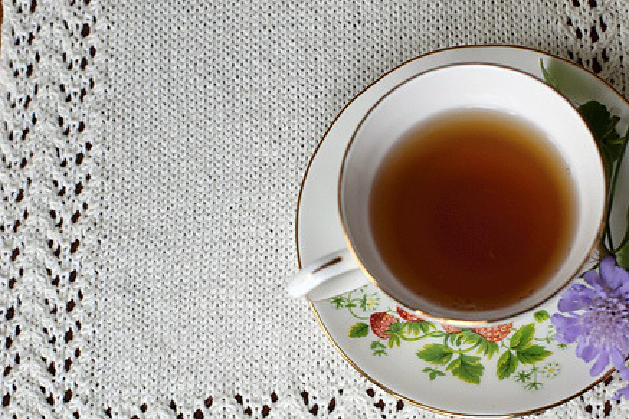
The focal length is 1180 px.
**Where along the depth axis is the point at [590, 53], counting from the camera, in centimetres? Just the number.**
47.0

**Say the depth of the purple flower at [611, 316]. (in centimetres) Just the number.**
40.0

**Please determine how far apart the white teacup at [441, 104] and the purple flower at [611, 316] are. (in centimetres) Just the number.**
9.7

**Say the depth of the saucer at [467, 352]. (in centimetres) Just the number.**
44.2

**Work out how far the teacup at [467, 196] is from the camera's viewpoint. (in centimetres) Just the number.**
42.8

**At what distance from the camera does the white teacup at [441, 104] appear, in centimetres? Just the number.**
42.4

